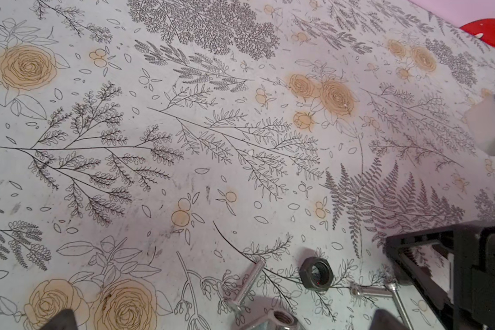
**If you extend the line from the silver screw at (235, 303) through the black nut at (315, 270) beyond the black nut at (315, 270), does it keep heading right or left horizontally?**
Right.

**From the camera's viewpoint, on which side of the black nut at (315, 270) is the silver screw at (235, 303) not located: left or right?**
Right.

